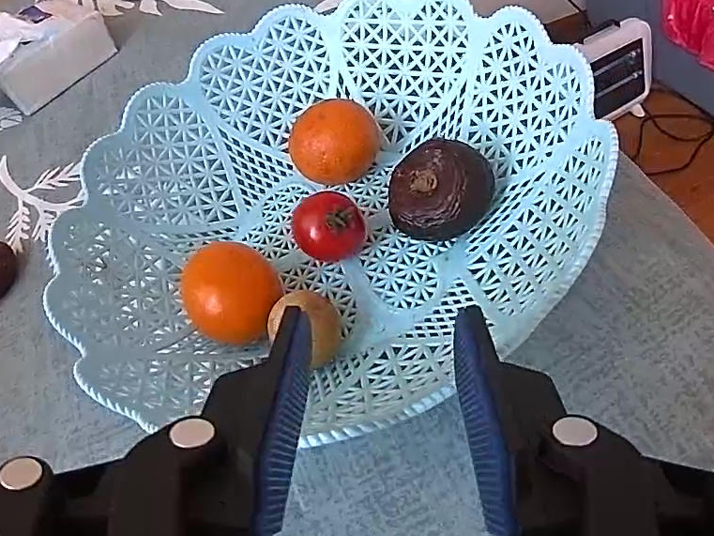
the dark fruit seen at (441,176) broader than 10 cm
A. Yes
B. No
B.
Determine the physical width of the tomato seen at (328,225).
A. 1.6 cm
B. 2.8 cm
B.
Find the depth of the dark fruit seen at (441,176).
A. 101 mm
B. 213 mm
B.
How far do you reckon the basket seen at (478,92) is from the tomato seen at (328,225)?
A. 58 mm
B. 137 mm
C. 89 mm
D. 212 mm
C.
